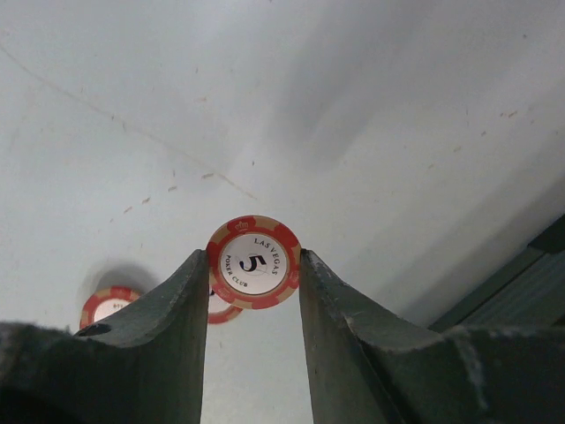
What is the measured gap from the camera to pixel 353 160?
198 millimetres

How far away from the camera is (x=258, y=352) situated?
0.731 feet

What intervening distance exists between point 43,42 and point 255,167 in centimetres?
11.6

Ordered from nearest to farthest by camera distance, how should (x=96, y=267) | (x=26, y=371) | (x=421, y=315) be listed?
1. (x=26, y=371)
2. (x=96, y=267)
3. (x=421, y=315)

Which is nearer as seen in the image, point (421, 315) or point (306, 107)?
point (306, 107)

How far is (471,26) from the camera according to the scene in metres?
0.186

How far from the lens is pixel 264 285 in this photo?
0.152 m

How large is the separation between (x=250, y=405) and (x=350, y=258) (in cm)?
11.2

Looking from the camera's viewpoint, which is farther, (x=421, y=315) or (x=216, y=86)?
(x=421, y=315)

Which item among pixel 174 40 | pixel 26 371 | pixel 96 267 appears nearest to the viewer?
pixel 26 371

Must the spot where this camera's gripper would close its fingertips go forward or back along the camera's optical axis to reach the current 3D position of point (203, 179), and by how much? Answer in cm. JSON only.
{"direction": "forward", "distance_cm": 4.5}

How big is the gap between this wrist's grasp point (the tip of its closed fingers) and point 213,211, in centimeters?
5.9

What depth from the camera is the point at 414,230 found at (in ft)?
0.693

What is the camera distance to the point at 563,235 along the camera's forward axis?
0.196 metres

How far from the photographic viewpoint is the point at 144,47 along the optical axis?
0.175 m

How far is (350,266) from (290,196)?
0.053 metres

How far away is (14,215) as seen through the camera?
7.47 inches

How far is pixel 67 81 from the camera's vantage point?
0.577 ft

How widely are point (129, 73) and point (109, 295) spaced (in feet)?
0.374

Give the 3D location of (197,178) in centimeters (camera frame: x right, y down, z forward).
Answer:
(-4.4, -1.7, 19.4)

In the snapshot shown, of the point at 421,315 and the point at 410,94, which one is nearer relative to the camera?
the point at 410,94

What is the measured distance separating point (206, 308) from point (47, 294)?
139 mm

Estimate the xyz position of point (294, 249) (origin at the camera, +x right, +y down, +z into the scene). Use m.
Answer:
(0.004, 0.015, 0.148)

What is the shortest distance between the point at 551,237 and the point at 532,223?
0.64 inches

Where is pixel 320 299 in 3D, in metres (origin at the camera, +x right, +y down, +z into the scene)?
(0.009, 0.022, 0.094)

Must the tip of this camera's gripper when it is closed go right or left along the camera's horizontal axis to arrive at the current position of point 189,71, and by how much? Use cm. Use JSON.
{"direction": "left", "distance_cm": 3.4}

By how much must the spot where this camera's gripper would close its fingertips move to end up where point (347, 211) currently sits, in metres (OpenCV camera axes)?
(0.045, -0.018, 0.056)
